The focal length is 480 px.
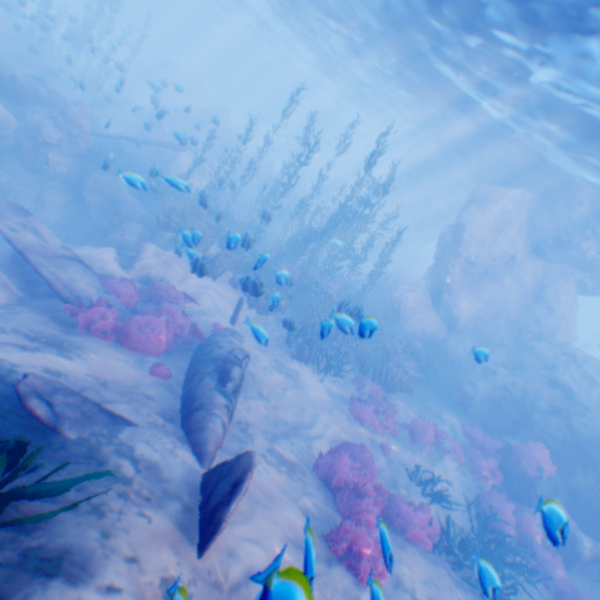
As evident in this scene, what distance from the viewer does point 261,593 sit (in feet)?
7.24

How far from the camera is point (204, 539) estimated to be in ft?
17.4

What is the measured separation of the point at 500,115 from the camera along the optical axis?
2264 cm

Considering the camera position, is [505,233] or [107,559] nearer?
[107,559]

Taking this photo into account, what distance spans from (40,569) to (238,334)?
11.3 meters

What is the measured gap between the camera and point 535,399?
1900 cm

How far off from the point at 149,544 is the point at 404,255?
122ft

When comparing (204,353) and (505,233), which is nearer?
(204,353)

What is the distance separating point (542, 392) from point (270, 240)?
15023mm

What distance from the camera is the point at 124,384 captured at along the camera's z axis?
925 cm

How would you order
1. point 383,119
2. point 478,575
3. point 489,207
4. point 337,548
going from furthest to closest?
point 383,119 > point 489,207 > point 337,548 > point 478,575

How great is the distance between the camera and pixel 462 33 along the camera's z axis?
16.7 m

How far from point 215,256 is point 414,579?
1218cm

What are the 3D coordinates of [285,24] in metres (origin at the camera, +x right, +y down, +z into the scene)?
(-1.07, -22.22, 37.33)

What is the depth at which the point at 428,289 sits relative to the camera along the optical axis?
84.3 feet

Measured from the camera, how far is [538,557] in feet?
45.3

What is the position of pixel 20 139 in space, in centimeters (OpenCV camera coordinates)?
(-1084, -638, 1942)

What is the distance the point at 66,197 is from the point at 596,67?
65.9 feet

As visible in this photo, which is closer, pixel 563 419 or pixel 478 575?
pixel 478 575

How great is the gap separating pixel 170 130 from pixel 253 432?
106ft

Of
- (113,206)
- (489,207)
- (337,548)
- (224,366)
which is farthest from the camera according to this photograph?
(489,207)

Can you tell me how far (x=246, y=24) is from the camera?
51.7m

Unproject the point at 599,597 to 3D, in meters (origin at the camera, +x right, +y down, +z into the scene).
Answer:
(7.99, 7.87, 12.42)
